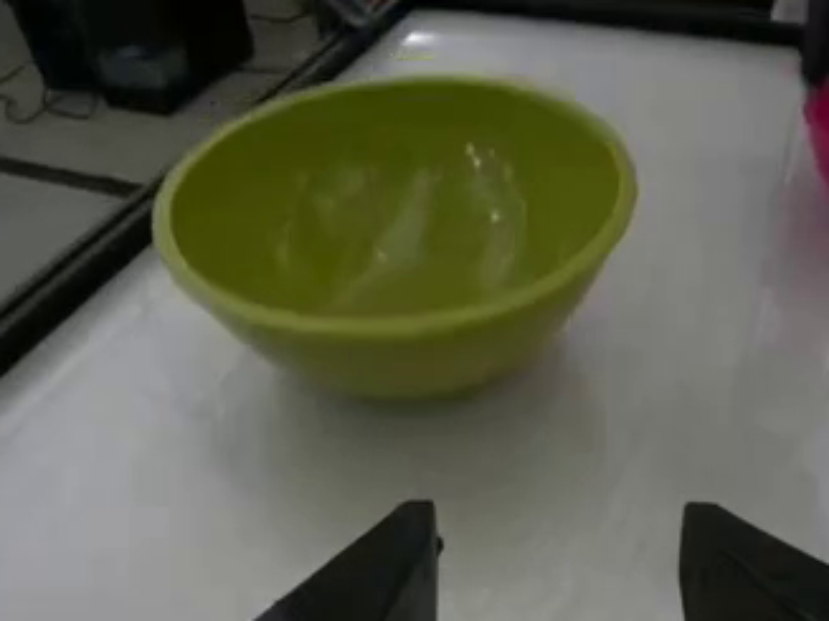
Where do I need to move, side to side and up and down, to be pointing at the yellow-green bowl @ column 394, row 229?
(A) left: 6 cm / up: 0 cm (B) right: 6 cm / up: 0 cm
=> (A)
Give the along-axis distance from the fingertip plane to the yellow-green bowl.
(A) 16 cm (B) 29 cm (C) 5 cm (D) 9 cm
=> (B)
